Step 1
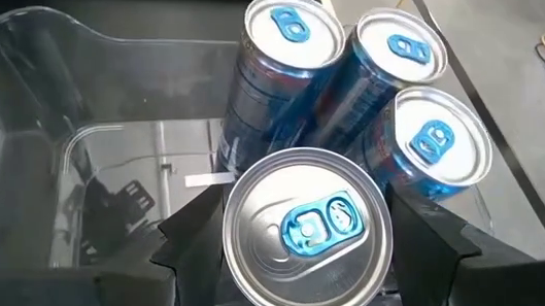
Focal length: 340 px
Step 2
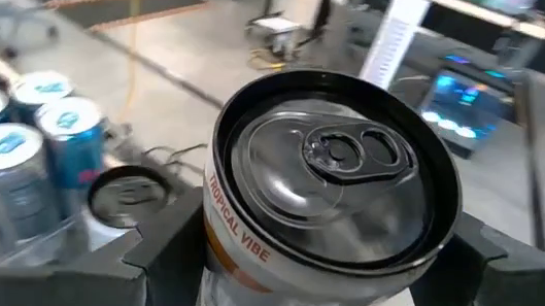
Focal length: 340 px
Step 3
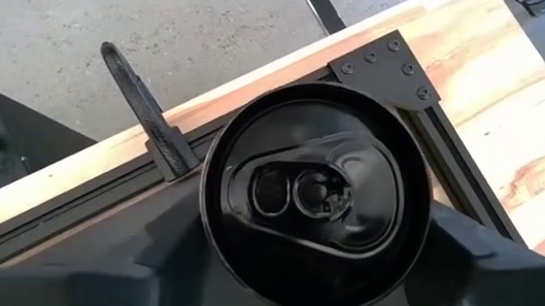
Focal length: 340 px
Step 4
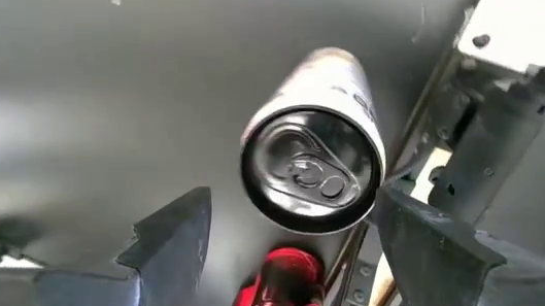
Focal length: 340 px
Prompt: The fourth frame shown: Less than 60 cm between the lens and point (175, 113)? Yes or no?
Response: Yes

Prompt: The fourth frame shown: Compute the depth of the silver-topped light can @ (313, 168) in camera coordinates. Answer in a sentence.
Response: The camera sees the silver-topped light can @ (313, 168) at a depth of 14.2 cm.

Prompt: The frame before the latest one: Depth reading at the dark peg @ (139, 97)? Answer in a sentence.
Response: Seen from the camera, the dark peg @ (139, 97) lies at a depth of 19.0 cm.

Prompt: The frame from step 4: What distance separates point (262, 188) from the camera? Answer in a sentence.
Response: The distance from the camera to point (262, 188) is 15.0 cm.

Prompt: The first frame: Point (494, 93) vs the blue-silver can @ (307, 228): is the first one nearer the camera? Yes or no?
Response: No

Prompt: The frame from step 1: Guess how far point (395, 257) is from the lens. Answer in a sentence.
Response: Judging by eye, point (395, 257) is 8.4 cm from the camera.

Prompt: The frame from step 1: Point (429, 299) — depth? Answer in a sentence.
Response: Point (429, 299) is at a depth of 7.2 cm.

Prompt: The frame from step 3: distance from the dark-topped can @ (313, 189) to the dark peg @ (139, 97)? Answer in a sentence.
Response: A straight line from the dark-topped can @ (313, 189) to the dark peg @ (139, 97) would be 14.3 cm long.

